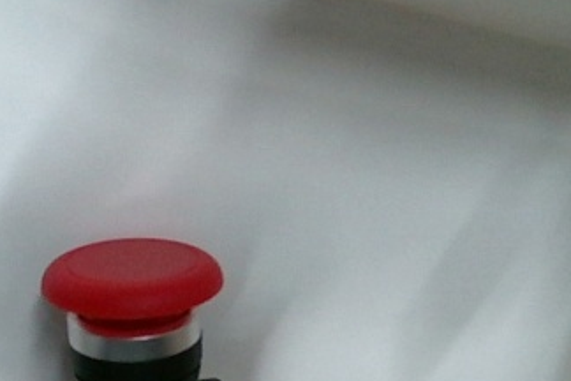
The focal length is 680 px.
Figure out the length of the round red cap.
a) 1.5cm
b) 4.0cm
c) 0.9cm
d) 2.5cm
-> b) 4.0cm
